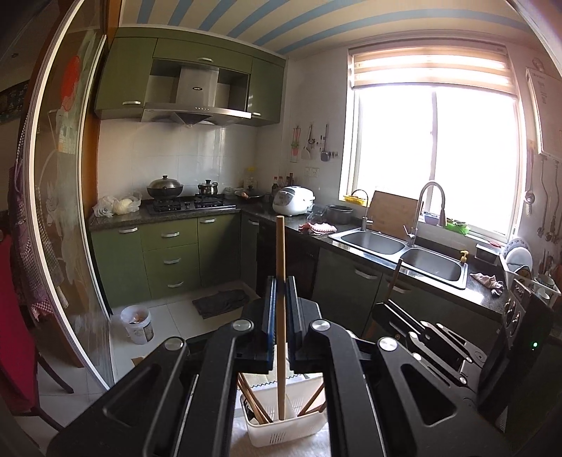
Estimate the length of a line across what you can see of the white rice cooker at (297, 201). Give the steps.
Physical size ≈ 32.8 cm
Endpoints: (272, 201), (313, 201)
Size in the image = 313 - 272 = 41 px
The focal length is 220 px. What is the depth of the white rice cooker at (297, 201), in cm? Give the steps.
Depth = focal length · physical size / size in the image = 220 · 32.8 / 41 = 176.0 cm
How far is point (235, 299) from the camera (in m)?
1.85
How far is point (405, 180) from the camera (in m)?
1.37
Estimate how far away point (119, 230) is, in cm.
124.2
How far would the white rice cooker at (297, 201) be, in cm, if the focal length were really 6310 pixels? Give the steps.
Depth = focal length · physical size / size in the image = 6310 · 32.8 / 41 = 5048.0 cm
